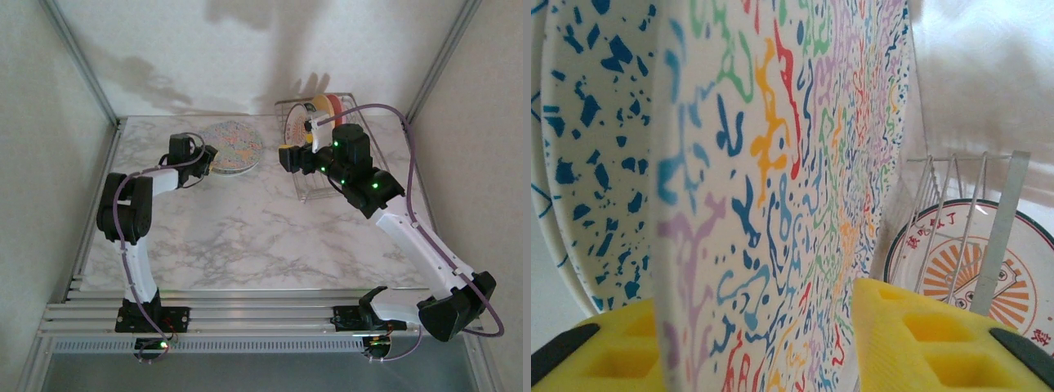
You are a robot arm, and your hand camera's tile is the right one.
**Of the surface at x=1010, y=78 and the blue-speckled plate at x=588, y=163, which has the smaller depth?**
the blue-speckled plate at x=588, y=163

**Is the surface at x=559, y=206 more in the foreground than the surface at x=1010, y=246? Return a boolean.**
true

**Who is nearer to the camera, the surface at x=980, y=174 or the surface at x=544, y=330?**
the surface at x=544, y=330

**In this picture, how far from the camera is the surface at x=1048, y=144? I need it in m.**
0.341 metres

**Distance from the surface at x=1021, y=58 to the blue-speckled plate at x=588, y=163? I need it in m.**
0.331 metres

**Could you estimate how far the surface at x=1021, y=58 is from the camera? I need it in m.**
0.271 metres

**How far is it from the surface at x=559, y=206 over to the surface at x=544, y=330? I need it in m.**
0.047 metres

